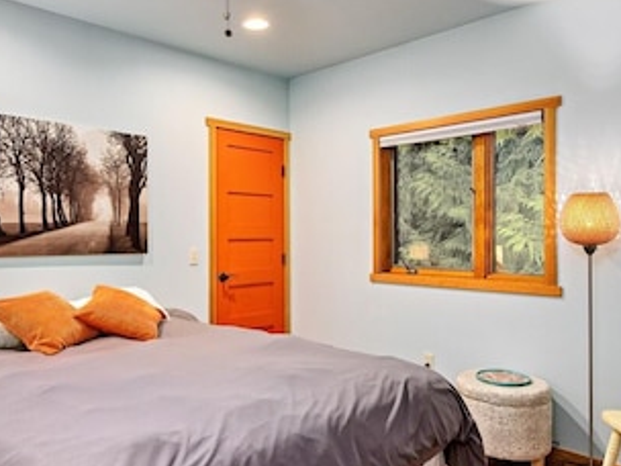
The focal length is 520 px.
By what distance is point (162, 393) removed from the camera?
68.7 inches

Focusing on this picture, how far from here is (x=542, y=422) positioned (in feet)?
9.71

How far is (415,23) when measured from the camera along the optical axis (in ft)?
11.5

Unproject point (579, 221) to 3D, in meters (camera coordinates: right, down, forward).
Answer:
(1.38, -0.06, 2.84)

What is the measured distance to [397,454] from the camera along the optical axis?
1.83 meters

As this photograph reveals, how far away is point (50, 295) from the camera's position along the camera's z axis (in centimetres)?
266

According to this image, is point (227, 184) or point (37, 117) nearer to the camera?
point (37, 117)

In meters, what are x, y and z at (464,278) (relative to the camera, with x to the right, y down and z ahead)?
(1.02, 0.31, 3.65)

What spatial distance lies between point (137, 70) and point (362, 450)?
9.57 feet

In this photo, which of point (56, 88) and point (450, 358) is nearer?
point (56, 88)

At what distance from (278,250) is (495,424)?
223cm

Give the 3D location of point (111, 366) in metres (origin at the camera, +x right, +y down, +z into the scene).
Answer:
(-0.82, 0.55, 2.07)

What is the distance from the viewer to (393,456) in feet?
5.95

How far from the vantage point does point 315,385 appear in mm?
1881

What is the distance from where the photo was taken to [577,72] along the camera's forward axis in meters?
3.15

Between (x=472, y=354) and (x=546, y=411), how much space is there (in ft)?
2.13

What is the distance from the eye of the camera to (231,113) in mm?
4148

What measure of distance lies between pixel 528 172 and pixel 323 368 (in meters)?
2.09

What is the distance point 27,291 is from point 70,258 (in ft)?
1.04

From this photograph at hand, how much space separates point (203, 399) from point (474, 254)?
2.48 meters
